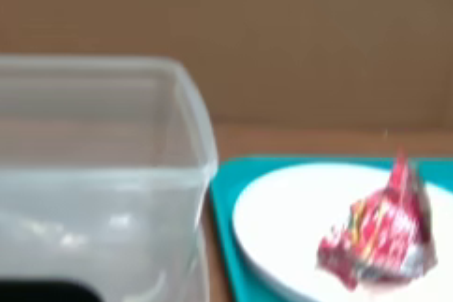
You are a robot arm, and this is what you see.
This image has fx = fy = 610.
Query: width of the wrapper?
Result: roughly 60 mm
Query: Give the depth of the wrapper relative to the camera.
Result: roughly 361 mm
